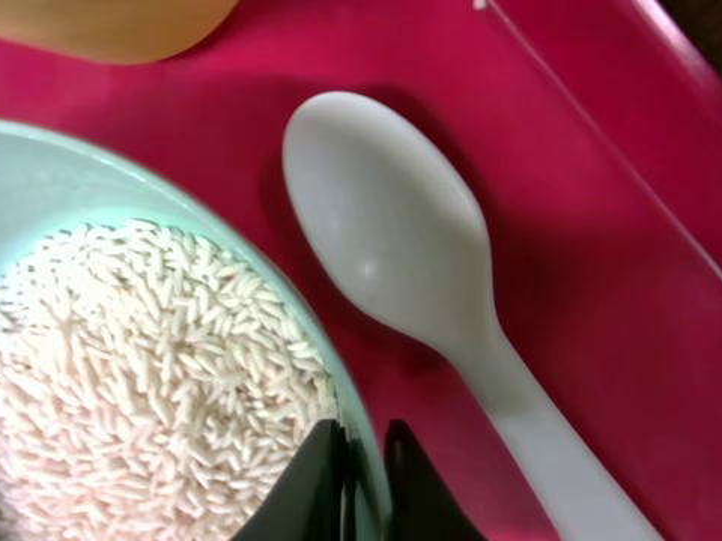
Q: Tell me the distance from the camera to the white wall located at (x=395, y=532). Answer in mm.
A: Not in view
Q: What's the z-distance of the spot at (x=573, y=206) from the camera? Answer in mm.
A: 103
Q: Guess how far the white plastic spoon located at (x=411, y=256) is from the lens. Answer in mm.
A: 98
